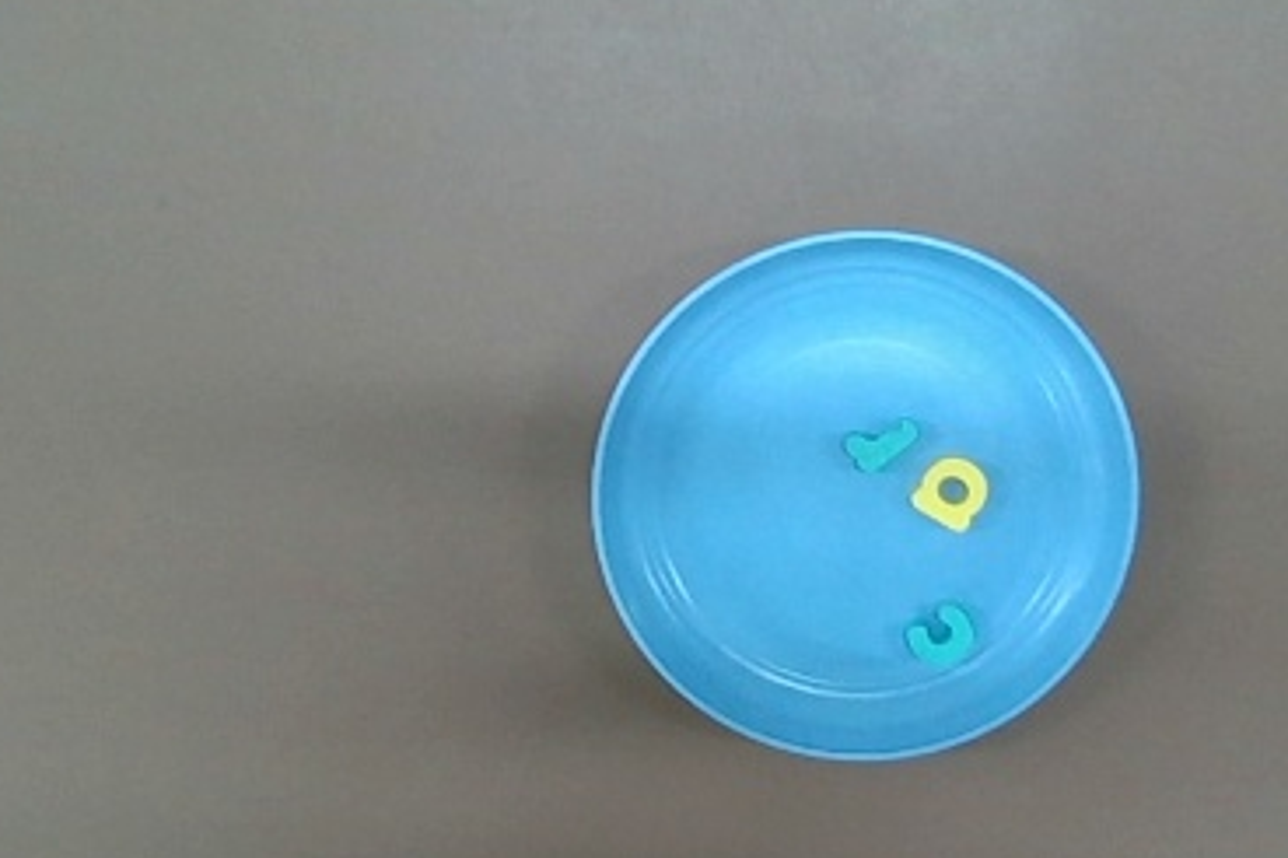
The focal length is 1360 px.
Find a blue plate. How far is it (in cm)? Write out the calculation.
Location: (866, 464)
Endpoints: (593, 495), (1135, 495)
Apparent size = 1135 − 593 = 542 px
Real size ≈ 19.7 cm
Distance = focal length × real size ÷ apparent size = 1360 × 19.7 ÷ 542 = 49.4 cm
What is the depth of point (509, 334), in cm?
50.5
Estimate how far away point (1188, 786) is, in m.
0.550
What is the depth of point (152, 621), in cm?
54.2
